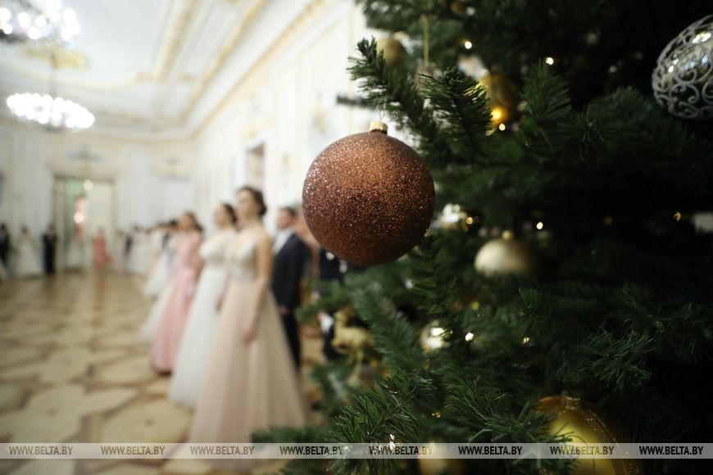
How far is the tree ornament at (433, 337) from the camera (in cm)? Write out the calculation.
Opposite edges: (433, 321), (433, 350)
True span ≈ 8.6 cm
Apparent span = 350 − 321 = 29 px
Focal length ≈ 340 px
Depth = focal length × true span ÷ apparent span = 340 × 8.6 ÷ 29 = 100.8 cm
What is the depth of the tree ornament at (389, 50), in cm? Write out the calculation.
Opposite edges: (383, 37), (401, 63)
True span ≈ 8.6 cm
Apparent span = √((401 − 383)² + (63 − 37)²) = 32 px
Depth = focal length × true span ÷ apparent span = 340 × 8.6 ÷ 32 = 91.4 cm
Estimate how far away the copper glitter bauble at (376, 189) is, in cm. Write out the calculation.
Opposite edges: (370, 130), (369, 266)
True span ≈ 16.6 cm
Apparent span = √((370 − 369)² + (266 − 130)²) = 136 px
Depth = focal length × true span ÷ apparent span = 340 × 16.6 ÷ 136 = 41.5 cm
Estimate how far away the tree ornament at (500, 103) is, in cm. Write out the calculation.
Opposite edges: (489, 72), (505, 124)
True span ≈ 12.7 cm
Apparent span = √((505 − 489)² + (124 − 72)²) = 54 px
Depth = focal length × true span ÷ apparent span = 340 × 12.7 ÷ 54 = 80.0 cm
